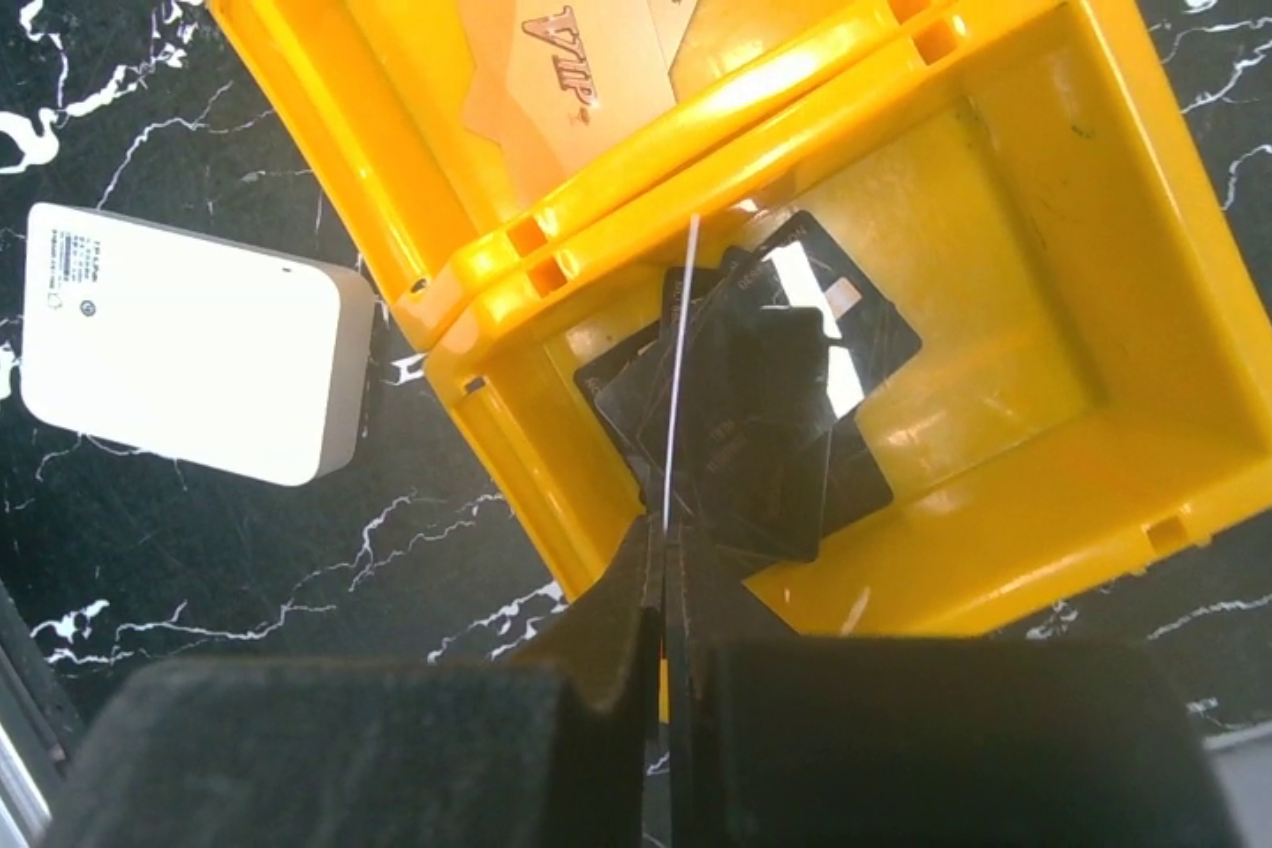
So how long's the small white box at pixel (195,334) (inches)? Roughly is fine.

4 in

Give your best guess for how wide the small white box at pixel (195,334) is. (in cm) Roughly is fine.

7 cm

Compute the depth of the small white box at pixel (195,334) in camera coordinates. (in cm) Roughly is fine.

23 cm

